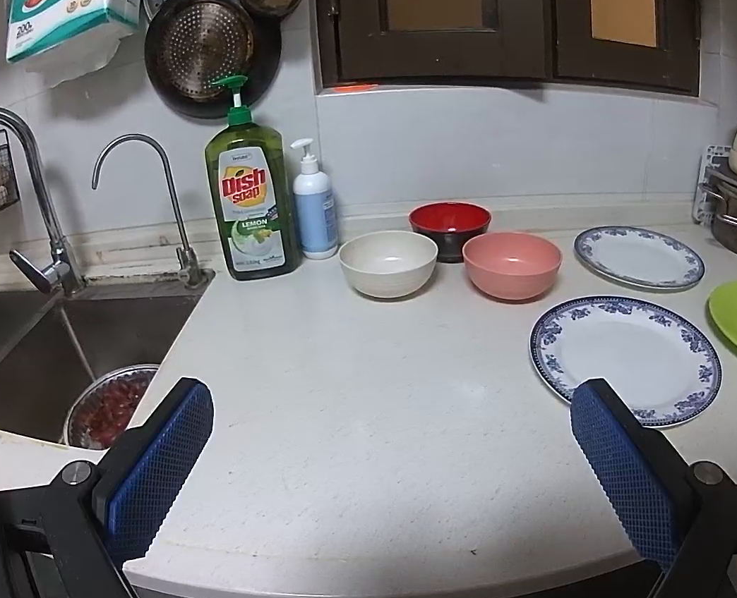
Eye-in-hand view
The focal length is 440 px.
> please estimate depth for the surface at x=624, y=83
In inches, please. A rough figure will do. Digits only.
25
> Does the surface at x=486, y=541 or the surface at x=666, y=132 sit farther from the camera?
surface at x=666, y=132
> Quick one: depth of the surface at x=138, y=273? In inches, please. A rough figure will do. Digits only.
27
> Determine the distance from the surface at x=138, y=273 to the surface at x=666, y=132. In inches, please. A rough figure will do. Digits only.
39
> I want to know how far the surface at x=486, y=541 is from the surface at x=294, y=76. In inches, please. A rough figure will do. Digits only.
25
